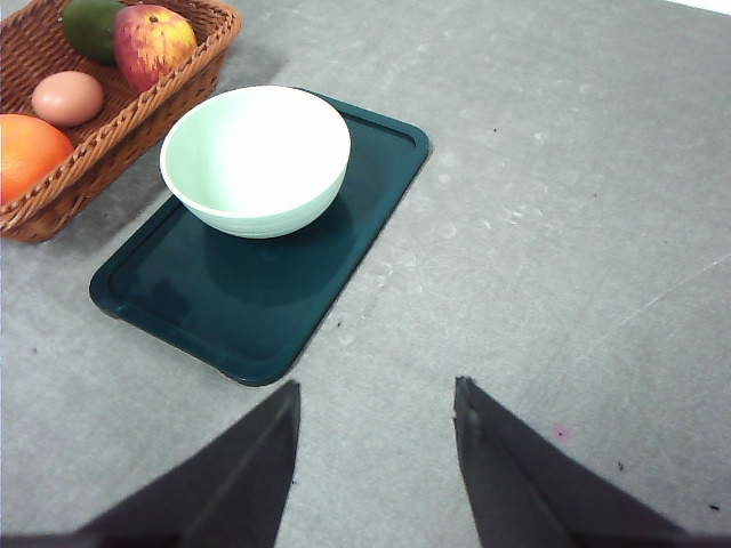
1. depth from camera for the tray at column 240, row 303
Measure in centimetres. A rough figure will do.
37
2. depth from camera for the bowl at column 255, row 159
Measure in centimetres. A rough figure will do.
42
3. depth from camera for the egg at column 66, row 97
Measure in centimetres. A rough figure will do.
43
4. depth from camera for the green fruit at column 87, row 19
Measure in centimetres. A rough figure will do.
47
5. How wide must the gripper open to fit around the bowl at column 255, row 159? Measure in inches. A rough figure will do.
5
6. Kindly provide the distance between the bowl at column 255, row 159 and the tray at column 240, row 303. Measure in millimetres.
126
